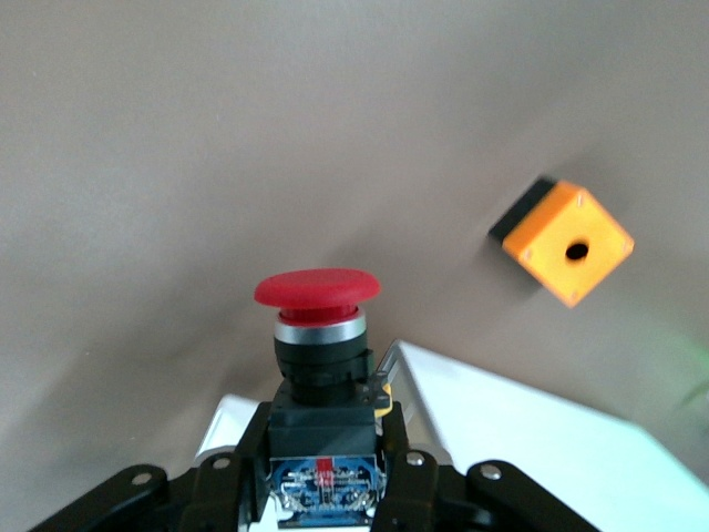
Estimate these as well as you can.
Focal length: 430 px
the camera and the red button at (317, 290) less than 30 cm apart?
Yes
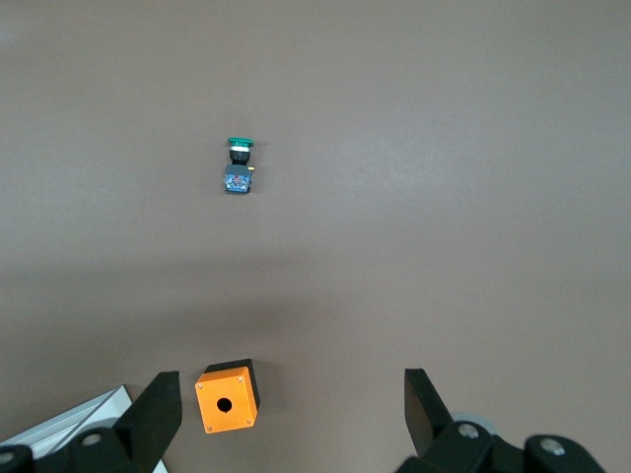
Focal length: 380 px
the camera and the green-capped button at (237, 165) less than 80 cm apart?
Yes
